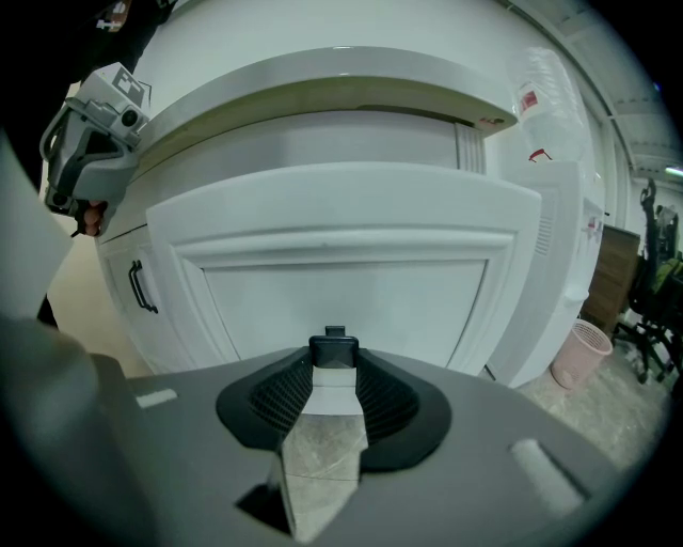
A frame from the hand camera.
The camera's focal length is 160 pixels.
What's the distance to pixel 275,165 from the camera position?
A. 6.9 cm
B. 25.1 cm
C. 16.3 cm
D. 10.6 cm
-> C
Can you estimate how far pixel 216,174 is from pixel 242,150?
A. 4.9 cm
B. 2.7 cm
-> A
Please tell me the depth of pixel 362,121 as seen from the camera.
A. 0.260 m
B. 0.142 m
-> B
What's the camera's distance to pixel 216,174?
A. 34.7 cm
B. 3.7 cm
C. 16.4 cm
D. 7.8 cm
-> C
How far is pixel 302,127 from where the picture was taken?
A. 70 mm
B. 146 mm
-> B
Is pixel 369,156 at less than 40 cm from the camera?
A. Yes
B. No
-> A
